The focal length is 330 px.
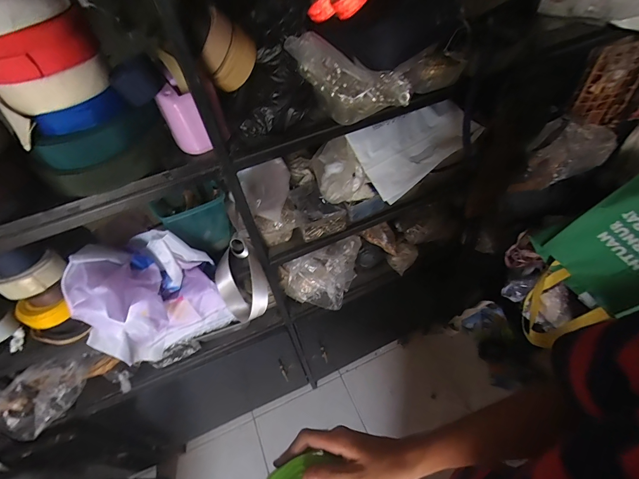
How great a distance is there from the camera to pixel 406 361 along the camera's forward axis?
4.676 ft

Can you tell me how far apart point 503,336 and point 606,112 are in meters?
0.966

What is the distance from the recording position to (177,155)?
20.03 inches

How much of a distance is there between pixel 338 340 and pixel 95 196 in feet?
3.769

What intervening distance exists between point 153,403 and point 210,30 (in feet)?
4.351

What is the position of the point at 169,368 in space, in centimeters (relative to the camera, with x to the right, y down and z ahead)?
(-38.5, 33.0, 84.6)

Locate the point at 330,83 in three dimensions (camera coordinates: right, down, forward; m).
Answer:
(0.016, -0.226, 0.477)

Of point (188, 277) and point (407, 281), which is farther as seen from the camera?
point (407, 281)

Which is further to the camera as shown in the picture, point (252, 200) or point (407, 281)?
point (407, 281)

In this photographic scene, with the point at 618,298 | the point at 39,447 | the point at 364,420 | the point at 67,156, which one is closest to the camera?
the point at 67,156

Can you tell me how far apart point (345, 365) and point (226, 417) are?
0.549 meters

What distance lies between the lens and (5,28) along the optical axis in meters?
0.347

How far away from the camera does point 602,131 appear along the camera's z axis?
2.271 feet

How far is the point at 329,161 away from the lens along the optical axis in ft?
2.278

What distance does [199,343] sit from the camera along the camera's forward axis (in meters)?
0.870

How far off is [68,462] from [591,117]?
65.33 inches

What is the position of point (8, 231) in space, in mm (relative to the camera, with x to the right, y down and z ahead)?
(-431, -11, 456)

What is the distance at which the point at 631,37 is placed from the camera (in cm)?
69.4

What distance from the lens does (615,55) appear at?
0.723 metres

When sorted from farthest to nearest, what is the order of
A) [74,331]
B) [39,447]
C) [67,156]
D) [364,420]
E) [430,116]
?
[364,420] → [39,447] → [430,116] → [74,331] → [67,156]

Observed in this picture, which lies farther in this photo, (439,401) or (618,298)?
(439,401)

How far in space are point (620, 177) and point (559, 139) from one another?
513 millimetres

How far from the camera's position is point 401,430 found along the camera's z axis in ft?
4.241
